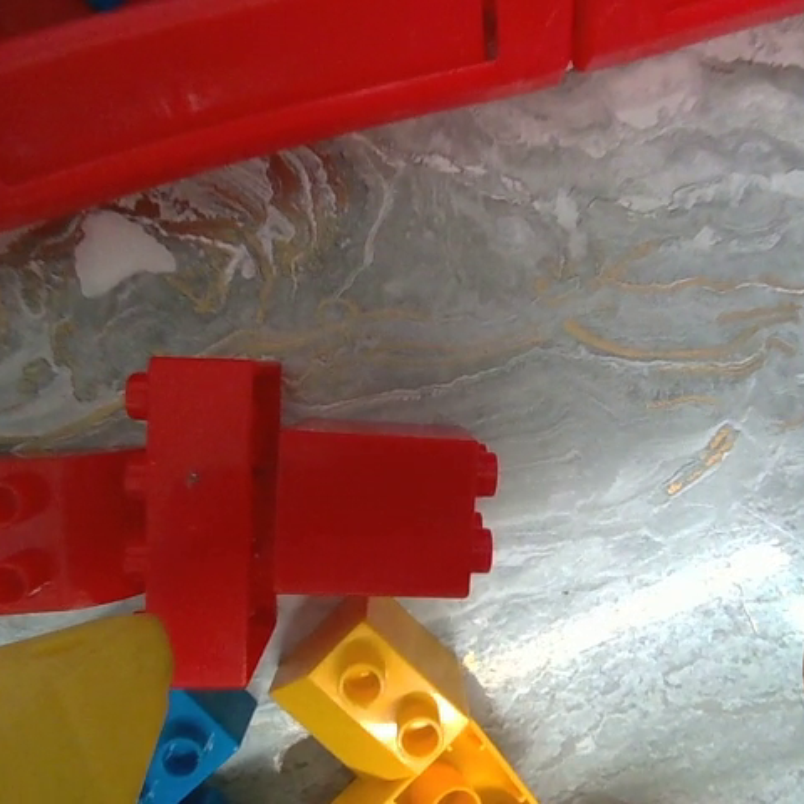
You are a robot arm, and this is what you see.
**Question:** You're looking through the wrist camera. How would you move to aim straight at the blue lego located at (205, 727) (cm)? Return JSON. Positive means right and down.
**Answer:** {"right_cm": -5.8, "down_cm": 4.9}

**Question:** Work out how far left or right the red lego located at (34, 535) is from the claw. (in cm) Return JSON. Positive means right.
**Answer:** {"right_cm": -9.1}

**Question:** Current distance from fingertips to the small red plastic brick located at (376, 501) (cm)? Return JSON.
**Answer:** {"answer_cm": 4.3}

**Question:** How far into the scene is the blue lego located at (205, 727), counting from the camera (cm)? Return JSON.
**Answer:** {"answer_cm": 13.7}

